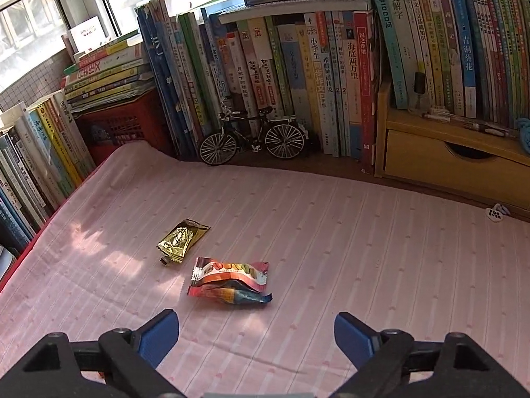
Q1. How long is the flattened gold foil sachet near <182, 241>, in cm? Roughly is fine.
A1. 7cm

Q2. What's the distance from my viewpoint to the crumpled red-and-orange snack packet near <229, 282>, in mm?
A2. 305mm

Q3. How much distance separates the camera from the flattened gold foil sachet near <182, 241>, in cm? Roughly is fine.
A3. 37cm

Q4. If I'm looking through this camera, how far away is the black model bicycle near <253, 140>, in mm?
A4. 475mm

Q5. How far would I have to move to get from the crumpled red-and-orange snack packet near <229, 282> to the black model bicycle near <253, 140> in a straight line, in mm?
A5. 268mm

